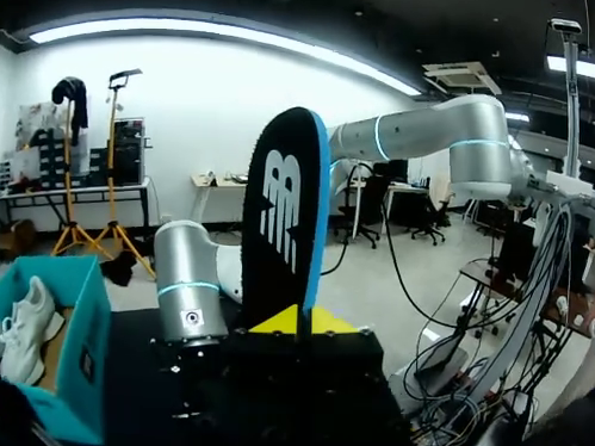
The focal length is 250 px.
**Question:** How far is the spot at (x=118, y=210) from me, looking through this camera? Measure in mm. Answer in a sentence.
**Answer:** The distance from the camera to the spot at (x=118, y=210) is 2498 mm.

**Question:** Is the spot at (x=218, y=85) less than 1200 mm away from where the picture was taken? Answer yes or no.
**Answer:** No

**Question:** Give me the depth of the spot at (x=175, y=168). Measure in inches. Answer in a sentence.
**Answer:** The camera is separated from the spot at (x=175, y=168) by 104.3 in.

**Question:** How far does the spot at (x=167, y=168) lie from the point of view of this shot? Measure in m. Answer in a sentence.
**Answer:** The estimated depth of the spot at (x=167, y=168) from the camera is 2.603 m.

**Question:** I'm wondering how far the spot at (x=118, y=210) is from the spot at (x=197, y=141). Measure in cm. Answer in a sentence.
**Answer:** The distance separating the spot at (x=197, y=141) and the spot at (x=118, y=210) is roughly 130.3 cm.

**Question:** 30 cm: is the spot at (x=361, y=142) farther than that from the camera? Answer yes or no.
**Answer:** Yes

